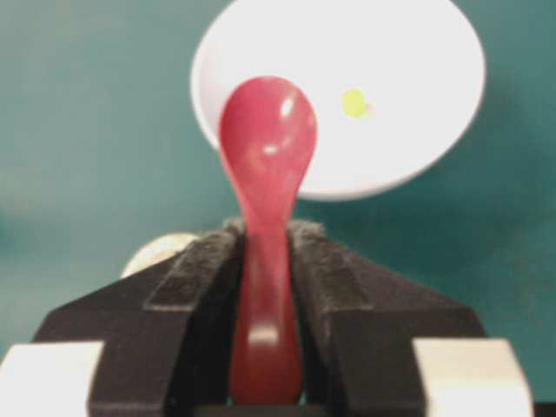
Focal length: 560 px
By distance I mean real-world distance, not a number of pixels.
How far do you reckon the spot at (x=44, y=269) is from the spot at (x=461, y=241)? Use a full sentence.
Measured in 3D, the distance from the spot at (x=44, y=269) to the spot at (x=461, y=241) is 25.3 centimetres.

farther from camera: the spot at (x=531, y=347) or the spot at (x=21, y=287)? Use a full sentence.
Measured from the camera, the farther of the spot at (x=531, y=347) and the spot at (x=21, y=287) is the spot at (x=21, y=287).

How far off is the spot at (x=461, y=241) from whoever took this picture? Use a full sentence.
The range from the camera to the spot at (x=461, y=241) is 32.6 centimetres.

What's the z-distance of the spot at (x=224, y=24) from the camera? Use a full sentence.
The distance between the lens and the spot at (x=224, y=24) is 33.4 centimetres.

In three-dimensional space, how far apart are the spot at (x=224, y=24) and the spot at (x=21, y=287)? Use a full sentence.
In the real scene, the spot at (x=224, y=24) and the spot at (x=21, y=287) are separated by 20.2 centimetres, point to point.

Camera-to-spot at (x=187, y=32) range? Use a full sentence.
The spot at (x=187, y=32) has a depth from the camera of 42.7 centimetres.

